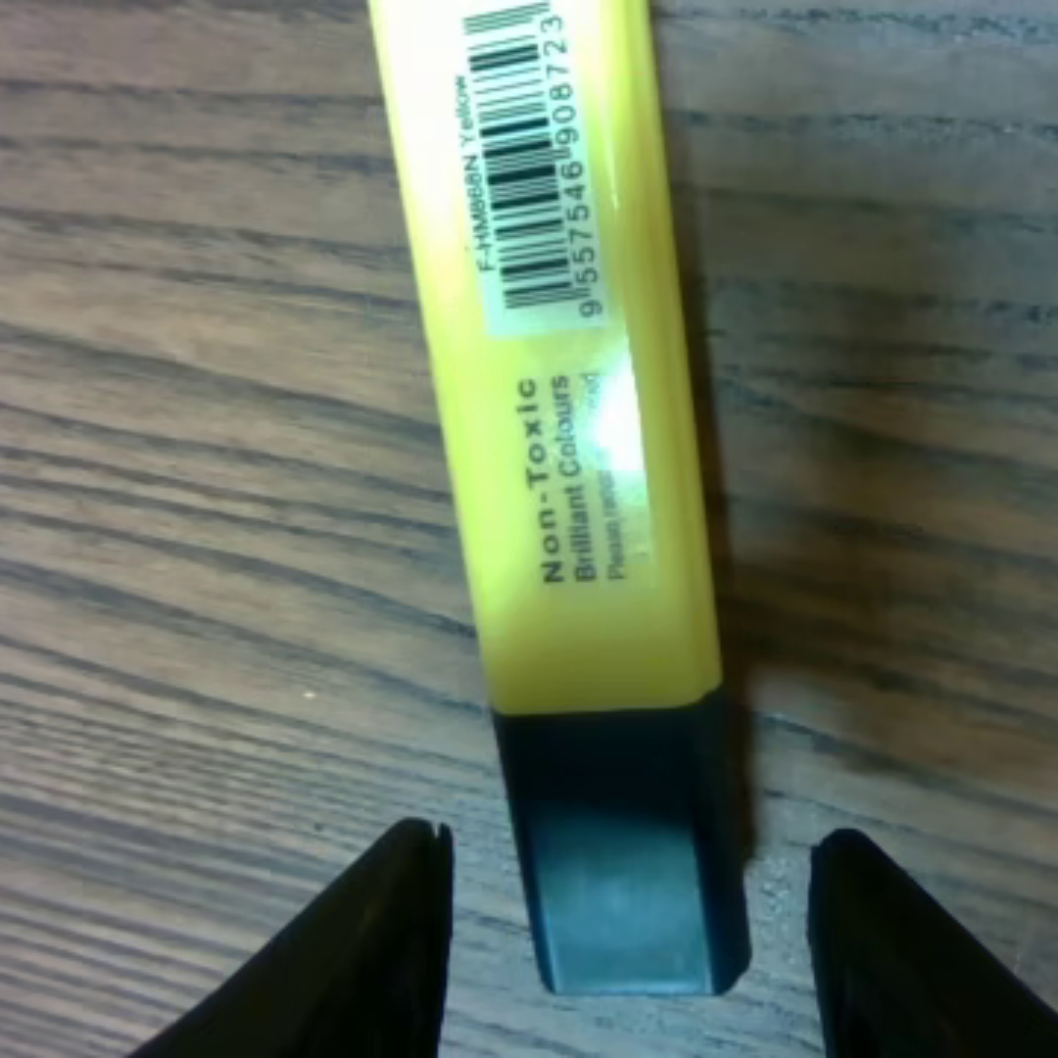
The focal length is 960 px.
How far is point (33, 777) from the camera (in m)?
0.129
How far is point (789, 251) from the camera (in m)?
0.097
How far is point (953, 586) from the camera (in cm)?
10.2
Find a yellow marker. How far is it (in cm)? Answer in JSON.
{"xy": [518, 77], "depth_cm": 8.5}
